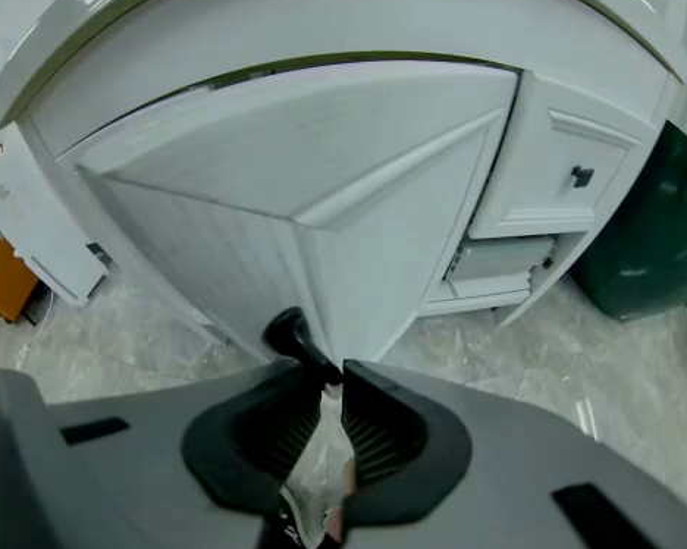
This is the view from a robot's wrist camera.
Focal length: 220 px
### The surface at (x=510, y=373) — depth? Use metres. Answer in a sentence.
Seen from the camera, the surface at (x=510, y=373) lies at a depth of 0.563 metres.

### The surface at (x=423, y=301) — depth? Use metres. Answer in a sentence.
Seen from the camera, the surface at (x=423, y=301) lies at a depth of 0.458 metres.

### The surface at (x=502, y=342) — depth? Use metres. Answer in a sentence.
Seen from the camera, the surface at (x=502, y=342) lies at a depth of 0.617 metres.

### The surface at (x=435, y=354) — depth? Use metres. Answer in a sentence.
Seen from the camera, the surface at (x=435, y=354) lies at a depth of 0.622 metres.

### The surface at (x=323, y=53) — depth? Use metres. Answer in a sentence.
Seen from the camera, the surface at (x=323, y=53) lies at a depth of 0.123 metres.

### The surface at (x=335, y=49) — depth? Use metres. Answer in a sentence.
Seen from the camera, the surface at (x=335, y=49) lies at a depth of 0.121 metres.

